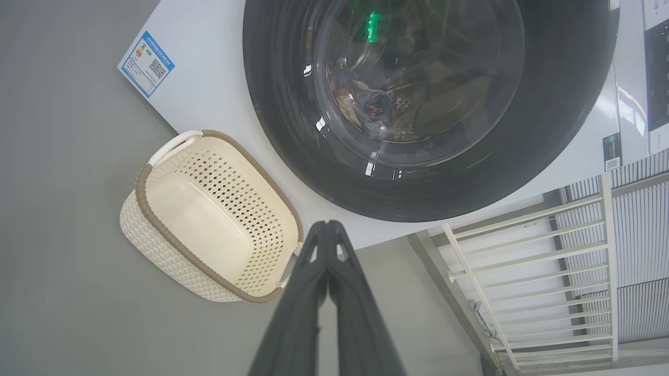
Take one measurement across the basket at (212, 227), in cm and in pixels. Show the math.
Physical size ≈ 23.9 cm
Endpoints: (170, 276), (263, 170)
Size in the image = √((263 − 170)² + (276 − 170)²) = 141 px
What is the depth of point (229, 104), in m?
0.45
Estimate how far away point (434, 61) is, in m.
0.39
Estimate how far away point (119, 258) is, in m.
0.37
